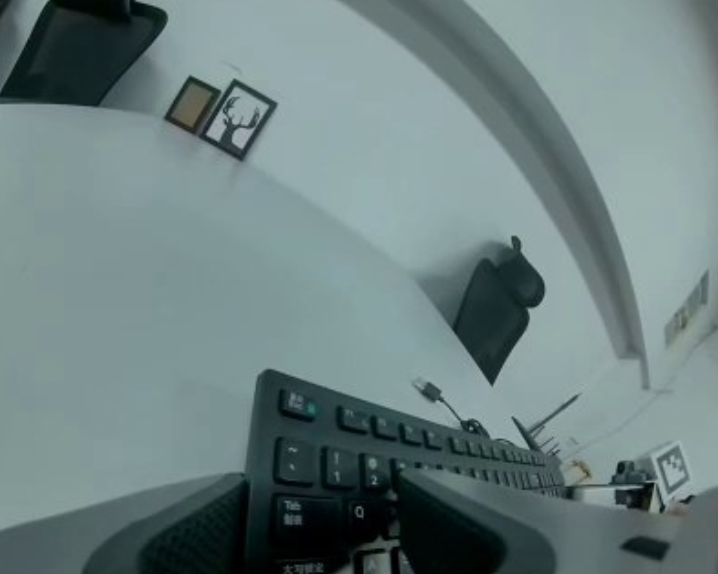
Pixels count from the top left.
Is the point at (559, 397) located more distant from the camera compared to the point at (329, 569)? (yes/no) Yes
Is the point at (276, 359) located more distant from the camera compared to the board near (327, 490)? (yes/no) Yes
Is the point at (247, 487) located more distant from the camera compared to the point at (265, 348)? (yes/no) No
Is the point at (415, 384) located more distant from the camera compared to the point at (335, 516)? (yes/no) Yes
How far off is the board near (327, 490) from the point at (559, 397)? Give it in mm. Approx. 2113 mm
